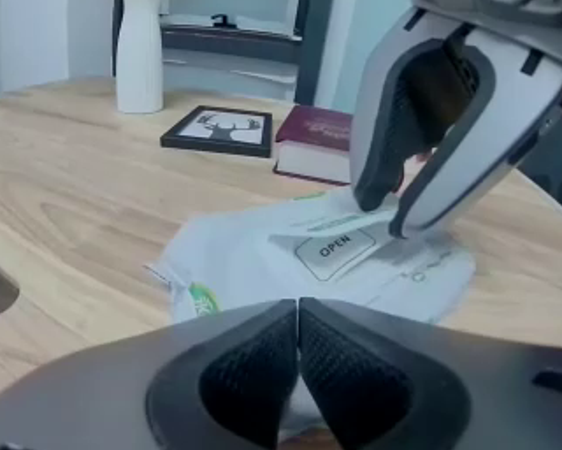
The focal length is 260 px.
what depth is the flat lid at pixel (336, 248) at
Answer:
Approximately 14.5 cm
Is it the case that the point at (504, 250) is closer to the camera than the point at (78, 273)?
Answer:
No
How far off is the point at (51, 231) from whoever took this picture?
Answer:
Approximately 18.2 cm
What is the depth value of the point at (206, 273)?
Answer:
Approximately 13.5 cm
